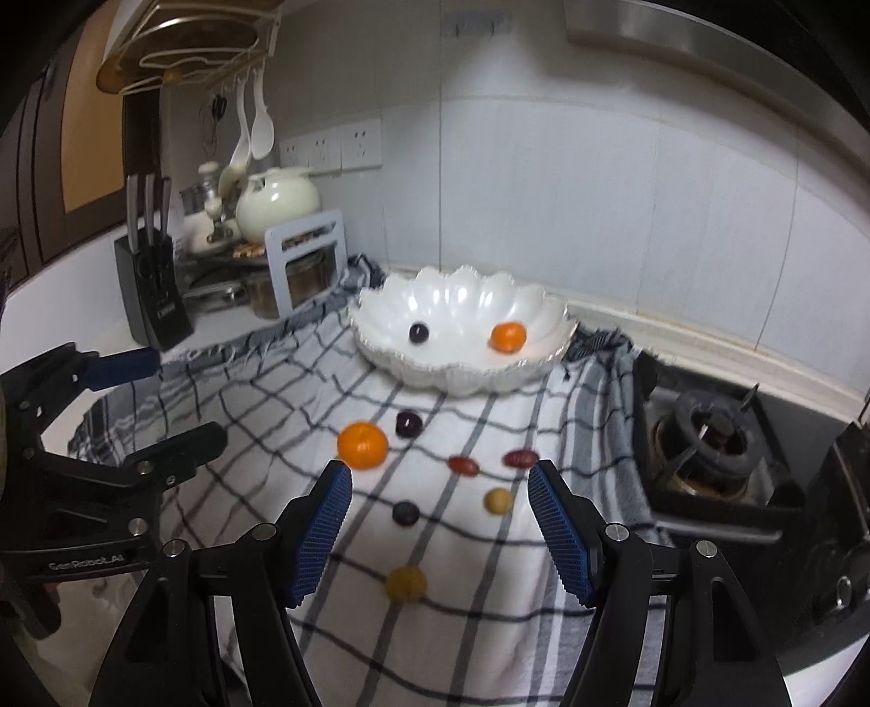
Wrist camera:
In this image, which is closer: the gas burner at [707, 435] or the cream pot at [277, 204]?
The gas burner.
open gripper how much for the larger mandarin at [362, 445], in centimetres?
Approx. 4.6 centimetres.
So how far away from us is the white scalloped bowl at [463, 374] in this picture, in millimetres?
Approx. 304 millimetres.
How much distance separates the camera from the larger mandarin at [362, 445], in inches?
Approx. 10.8 inches.
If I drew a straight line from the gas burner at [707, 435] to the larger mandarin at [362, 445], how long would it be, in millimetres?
Approx. 332 millimetres.
